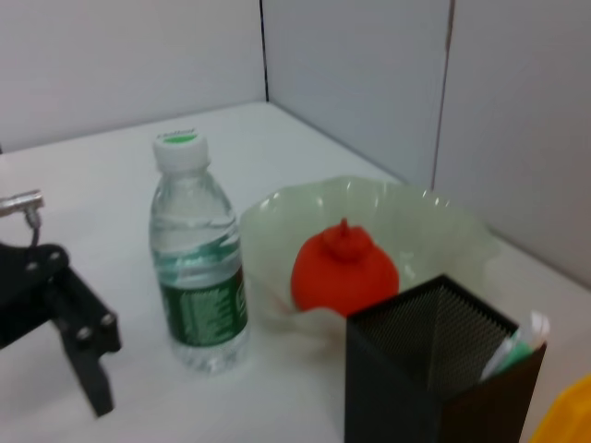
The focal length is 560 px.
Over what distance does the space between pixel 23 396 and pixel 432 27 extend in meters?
0.473

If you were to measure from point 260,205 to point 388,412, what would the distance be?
26.6 cm

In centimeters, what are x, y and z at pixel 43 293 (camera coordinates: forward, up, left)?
(30.3, -3.8, 13.8)

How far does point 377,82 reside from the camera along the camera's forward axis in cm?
64.9

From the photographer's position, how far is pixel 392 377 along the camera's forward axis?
26.9 centimetres

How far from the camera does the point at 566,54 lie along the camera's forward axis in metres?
0.433

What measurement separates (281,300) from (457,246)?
159mm

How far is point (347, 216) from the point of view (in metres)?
0.540

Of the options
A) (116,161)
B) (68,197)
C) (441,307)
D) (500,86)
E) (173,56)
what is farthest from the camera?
(173,56)

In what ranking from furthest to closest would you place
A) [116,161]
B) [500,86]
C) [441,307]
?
[116,161]
[500,86]
[441,307]

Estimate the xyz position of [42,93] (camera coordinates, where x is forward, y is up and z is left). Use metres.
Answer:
(0.751, 0.172, 0.344)

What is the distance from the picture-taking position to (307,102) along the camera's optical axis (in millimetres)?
807

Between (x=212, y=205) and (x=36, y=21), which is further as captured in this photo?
(x=36, y=21)

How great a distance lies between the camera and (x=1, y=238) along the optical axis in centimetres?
57.4

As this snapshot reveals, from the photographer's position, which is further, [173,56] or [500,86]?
[173,56]

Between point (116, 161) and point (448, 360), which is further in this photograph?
point (116, 161)

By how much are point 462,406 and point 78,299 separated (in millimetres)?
199

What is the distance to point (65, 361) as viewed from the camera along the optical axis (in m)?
0.424

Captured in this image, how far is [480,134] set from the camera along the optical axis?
53.5cm

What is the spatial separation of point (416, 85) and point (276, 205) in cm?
20.7

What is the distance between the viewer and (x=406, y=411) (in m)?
0.268

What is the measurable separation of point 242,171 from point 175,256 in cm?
35.0

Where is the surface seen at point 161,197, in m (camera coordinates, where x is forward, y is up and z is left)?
(0.351, 0.016, 0.088)
